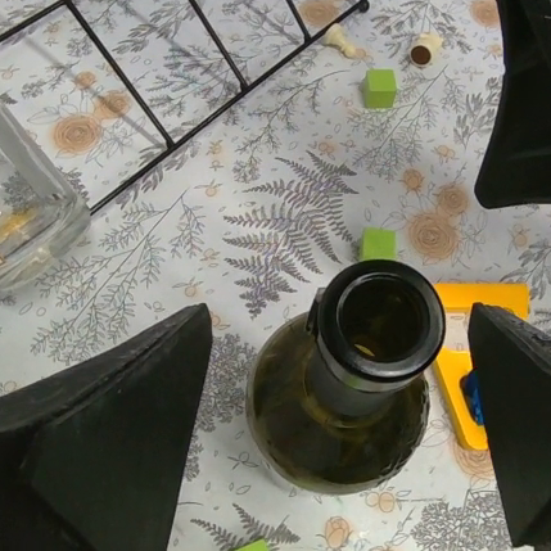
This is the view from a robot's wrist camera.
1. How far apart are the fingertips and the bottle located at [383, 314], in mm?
19 mm
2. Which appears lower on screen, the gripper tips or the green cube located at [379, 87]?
the gripper tips
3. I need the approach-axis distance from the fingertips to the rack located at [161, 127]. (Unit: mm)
278 mm
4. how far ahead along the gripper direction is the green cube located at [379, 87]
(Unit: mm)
348 mm
